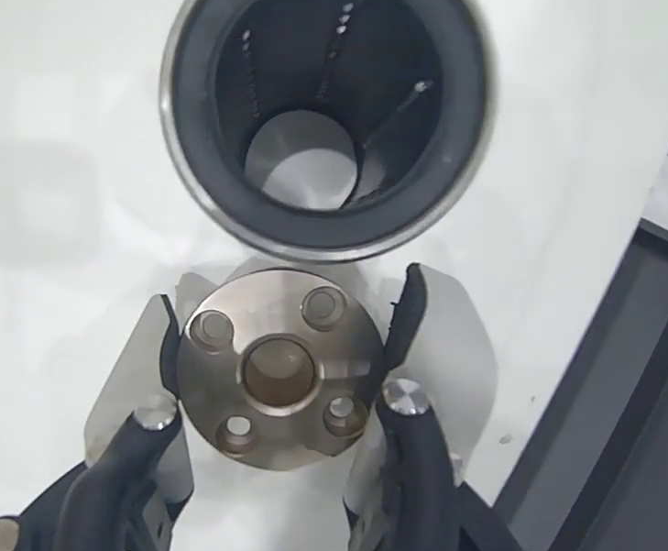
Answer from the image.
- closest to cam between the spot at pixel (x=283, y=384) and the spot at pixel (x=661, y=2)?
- The spot at pixel (x=283, y=384).
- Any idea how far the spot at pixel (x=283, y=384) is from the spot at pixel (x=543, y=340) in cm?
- 8.8 cm.
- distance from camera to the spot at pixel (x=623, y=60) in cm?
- 14.2 cm.
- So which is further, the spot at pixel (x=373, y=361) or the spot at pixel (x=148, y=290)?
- The spot at pixel (x=148, y=290).
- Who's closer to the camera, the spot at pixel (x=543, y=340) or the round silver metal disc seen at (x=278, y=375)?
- The round silver metal disc seen at (x=278, y=375).
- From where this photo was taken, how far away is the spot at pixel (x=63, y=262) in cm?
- 12.9 cm.
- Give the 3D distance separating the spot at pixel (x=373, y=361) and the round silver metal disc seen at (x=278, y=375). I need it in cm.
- 2.4 cm.
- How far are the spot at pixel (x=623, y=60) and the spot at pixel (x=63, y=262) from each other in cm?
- 18.4 cm.
